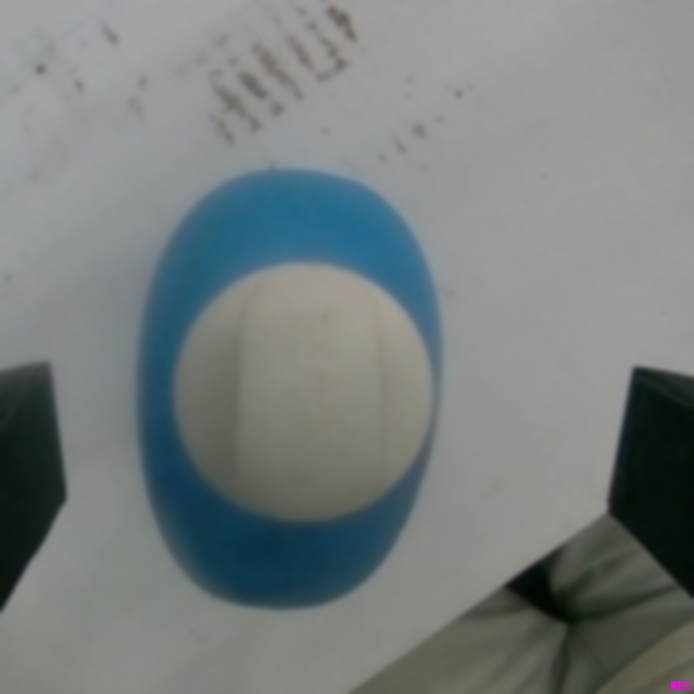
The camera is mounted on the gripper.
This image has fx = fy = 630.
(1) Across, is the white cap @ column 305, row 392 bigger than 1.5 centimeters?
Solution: Yes.
